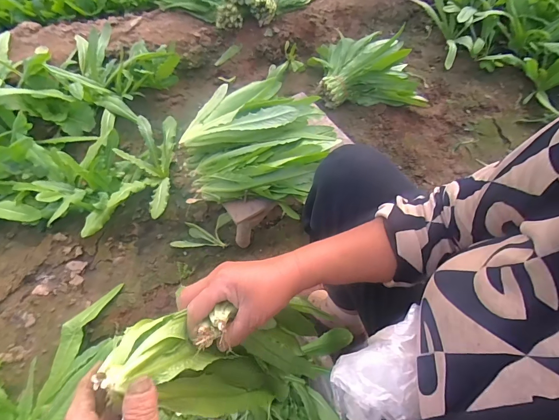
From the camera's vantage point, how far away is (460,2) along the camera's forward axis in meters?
1.297

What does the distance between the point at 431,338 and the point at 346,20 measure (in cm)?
131.9

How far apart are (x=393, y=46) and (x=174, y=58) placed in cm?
70.9

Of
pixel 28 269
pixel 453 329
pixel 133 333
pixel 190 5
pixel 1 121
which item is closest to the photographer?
pixel 453 329

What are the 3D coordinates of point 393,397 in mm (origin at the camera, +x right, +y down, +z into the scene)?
(95, 157, 283)

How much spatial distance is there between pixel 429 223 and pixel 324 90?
0.810 meters

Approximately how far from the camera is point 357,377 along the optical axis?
0.968ft

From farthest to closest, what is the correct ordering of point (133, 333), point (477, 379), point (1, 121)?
point (1, 121) → point (133, 333) → point (477, 379)

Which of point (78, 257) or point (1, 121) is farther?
point (1, 121)

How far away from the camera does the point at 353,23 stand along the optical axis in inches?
50.83

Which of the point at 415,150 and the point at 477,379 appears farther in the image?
the point at 415,150

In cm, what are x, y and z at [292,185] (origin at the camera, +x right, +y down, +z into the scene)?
(2.6, -4.9, 69.3)

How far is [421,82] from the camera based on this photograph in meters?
1.191

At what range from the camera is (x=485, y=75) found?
1200mm

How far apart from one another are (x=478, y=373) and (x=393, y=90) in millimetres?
1049

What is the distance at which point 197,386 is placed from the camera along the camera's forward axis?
0.335 metres

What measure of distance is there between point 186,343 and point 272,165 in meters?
0.411

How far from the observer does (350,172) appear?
1.497ft

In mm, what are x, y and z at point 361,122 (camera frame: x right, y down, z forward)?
(261, -278, 1079)

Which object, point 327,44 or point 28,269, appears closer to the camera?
point 28,269

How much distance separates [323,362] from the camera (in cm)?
61.5

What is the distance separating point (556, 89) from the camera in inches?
43.43

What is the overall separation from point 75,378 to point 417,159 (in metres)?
0.982
